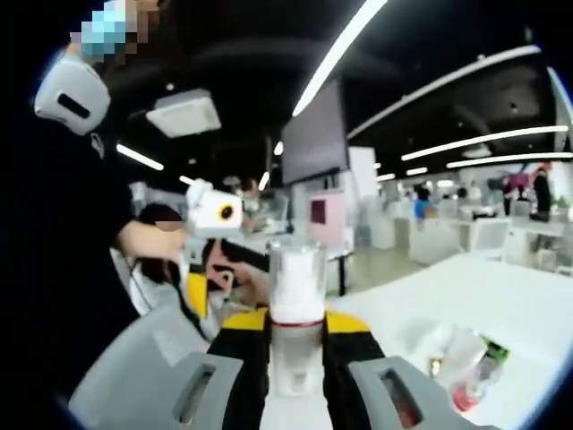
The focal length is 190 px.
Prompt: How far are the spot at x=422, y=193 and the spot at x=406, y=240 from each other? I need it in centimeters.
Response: 147.7 cm

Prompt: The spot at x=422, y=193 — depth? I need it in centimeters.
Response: 376.3 cm

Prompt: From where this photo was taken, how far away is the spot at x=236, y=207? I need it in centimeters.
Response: 26.4 cm

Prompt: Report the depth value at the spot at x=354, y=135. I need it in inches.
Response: 158.6 in

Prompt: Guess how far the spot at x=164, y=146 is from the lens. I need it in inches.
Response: 125.1 in

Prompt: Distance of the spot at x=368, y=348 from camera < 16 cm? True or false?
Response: true

